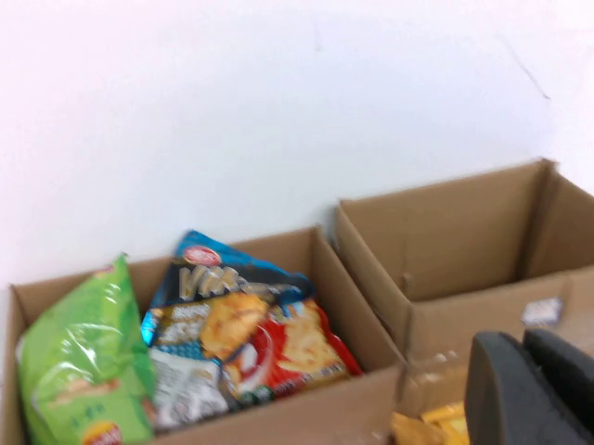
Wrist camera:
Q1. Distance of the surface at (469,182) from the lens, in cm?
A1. approx. 63.4 centimeters

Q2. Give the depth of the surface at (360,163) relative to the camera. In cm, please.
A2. approx. 60.4 centimeters

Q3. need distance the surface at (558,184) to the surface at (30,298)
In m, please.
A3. approx. 0.582 meters

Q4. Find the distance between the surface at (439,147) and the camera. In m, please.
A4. approx. 0.624 meters

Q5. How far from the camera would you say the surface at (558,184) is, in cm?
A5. approx. 65.0 centimeters

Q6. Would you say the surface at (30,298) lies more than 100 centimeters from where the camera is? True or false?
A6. false

